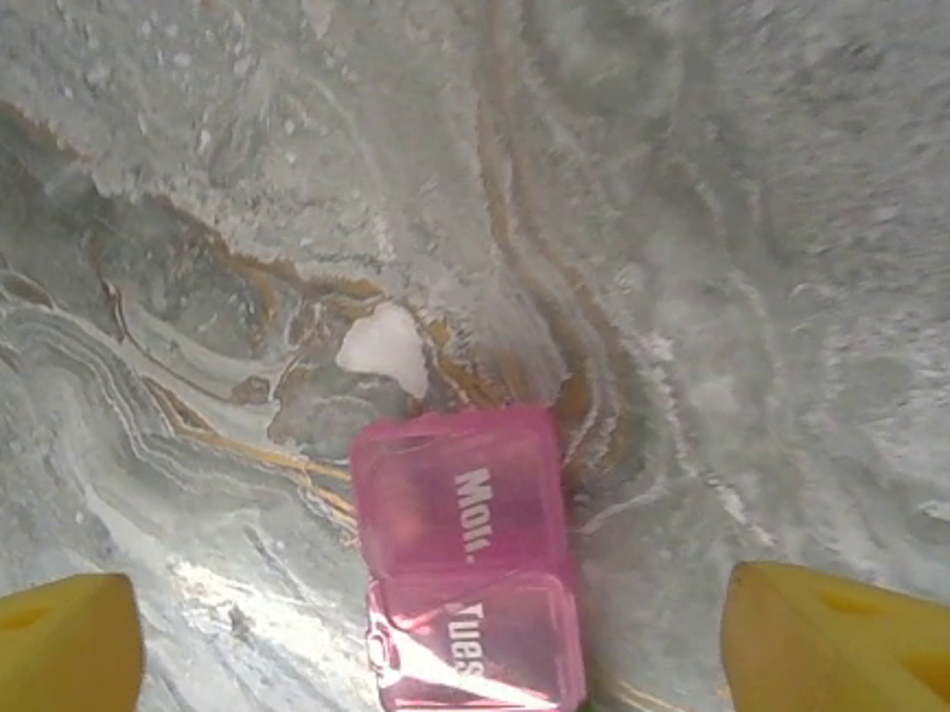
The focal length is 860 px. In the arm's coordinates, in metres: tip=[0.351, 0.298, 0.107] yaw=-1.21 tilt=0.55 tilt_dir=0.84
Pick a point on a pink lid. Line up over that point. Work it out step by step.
Pink lid: pixel (460, 494)
Going straight down, the gripper lands at: (529, 490)
Error right in the image: about -0.012 m
Error up in the image: about -0.001 m
Image right, in the arm's axes = (cos(yaw), sin(yaw)) = (cos(-1.21), sin(-1.21)) = (0.353, -0.936)
Image up, in the arm's axes = (-sin(yaw), cos(yaw)) = (0.936, 0.353)
Move = error right * image right + error up * image up = -0.012 * (0.353, -0.936) + (-0.001) * (0.936, 0.353) = (-0.005, 0.011) m
Target = tip + move = (0.351, 0.298) + (-0.005, 0.011) = (0.346, 0.309) m
Length of the move = sqrt((-0.005)^2 + 0.011^2) = 0.012 m
Lined up to begin with (within 0.02 m)? 0.012 < 0.02, so yes
